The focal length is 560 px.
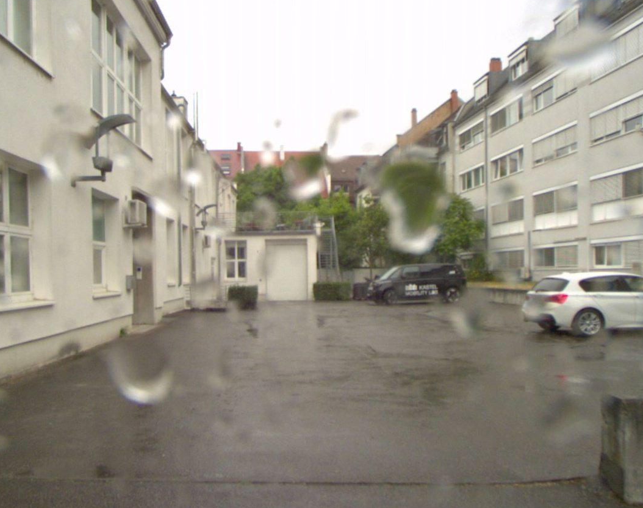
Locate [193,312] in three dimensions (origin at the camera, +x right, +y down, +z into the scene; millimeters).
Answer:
(-5022, 2246, 20751)

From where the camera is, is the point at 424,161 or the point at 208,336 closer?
the point at 208,336

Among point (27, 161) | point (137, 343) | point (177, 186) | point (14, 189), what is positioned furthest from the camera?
point (177, 186)

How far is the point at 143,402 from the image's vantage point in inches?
259

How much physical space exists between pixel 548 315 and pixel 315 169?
221ft

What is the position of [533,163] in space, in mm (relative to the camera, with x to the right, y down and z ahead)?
(12002, -5147, 33997)

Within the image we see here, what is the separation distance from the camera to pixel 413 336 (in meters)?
13.7

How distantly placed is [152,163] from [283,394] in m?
9.80

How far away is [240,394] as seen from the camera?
714 cm

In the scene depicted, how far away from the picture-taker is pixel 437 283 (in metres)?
26.7

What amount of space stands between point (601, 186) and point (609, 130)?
2585 mm

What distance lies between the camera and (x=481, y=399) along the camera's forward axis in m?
7.21

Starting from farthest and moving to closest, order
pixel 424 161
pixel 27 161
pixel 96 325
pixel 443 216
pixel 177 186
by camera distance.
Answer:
1. pixel 424 161
2. pixel 443 216
3. pixel 177 186
4. pixel 96 325
5. pixel 27 161

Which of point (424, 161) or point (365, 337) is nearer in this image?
point (365, 337)

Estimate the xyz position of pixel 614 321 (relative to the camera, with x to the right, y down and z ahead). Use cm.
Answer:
(629, 152, 1287)

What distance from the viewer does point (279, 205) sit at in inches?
2406

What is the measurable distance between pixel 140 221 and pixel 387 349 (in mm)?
6132

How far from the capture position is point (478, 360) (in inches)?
418

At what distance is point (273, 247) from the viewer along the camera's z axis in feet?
108

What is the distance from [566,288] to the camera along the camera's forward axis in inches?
515

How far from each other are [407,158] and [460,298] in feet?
83.2

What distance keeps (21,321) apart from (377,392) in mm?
5125

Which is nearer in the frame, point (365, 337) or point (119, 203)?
point (119, 203)
